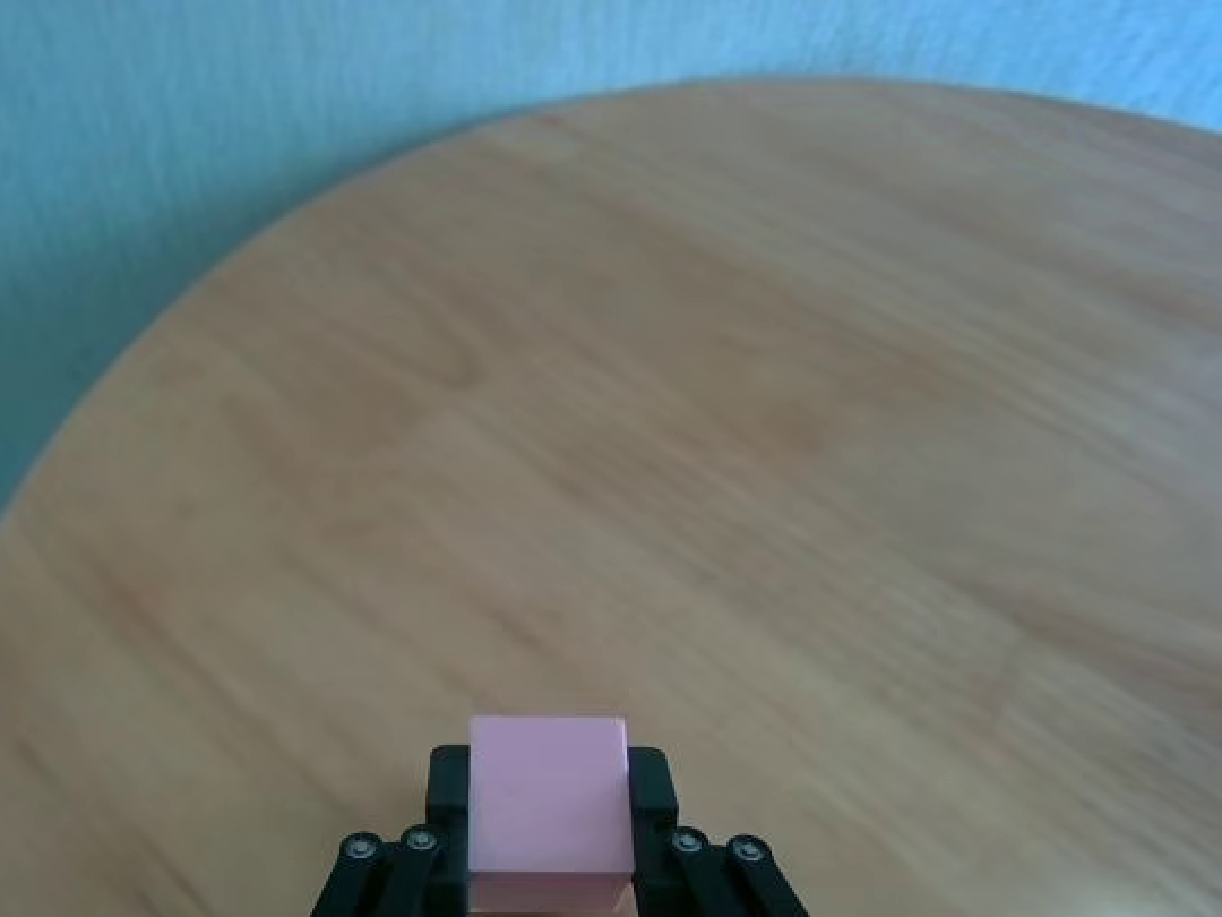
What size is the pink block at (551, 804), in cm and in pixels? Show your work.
Physical size ~ 3.5 cm
Endpoints: (551, 718), (551, 911)
Apparent size = 911 - 718 = 193 px
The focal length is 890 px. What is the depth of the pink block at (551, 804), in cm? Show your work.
Distance from the camera = focal length * physical size / apparent size = 890 * 3.5 / 193 = 16.1 cm
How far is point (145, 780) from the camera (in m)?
0.198
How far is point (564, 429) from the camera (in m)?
0.266
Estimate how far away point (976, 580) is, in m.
0.237
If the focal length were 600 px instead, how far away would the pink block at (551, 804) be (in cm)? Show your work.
Distance from the camera = focal length * physical size / apparent size = 600 * 3.5 / 193 = 10.9 cm
